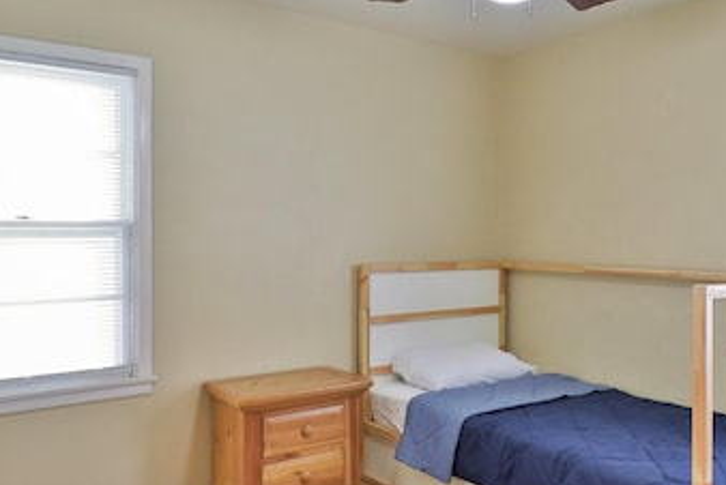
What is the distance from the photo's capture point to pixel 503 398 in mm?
3313

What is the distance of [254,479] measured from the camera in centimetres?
314

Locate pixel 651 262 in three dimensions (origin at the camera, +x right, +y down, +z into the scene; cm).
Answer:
(148, 10, 352)

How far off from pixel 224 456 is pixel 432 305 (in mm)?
1397

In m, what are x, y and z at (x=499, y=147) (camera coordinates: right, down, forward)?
(0.88, -0.62, 4.50)

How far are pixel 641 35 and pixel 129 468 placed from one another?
3.20m

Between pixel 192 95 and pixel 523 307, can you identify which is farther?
pixel 523 307

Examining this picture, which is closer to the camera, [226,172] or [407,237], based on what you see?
[226,172]

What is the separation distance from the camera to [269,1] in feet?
11.5

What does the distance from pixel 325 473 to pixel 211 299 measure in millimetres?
960

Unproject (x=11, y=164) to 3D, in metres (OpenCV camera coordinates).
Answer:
(-1.39, -0.32, 2.98)

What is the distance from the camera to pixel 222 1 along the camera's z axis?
3450 mm

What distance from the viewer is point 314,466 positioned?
3.28 m

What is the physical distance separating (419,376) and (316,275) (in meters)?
0.74

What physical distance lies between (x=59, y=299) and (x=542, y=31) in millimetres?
2761

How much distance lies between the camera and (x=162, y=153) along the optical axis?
331cm

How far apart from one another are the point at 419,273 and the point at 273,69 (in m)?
1.36

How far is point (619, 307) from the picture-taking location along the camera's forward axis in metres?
3.65

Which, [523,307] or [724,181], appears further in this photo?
[523,307]

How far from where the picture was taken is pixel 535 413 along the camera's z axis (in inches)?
122

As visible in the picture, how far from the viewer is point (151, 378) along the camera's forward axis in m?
3.28
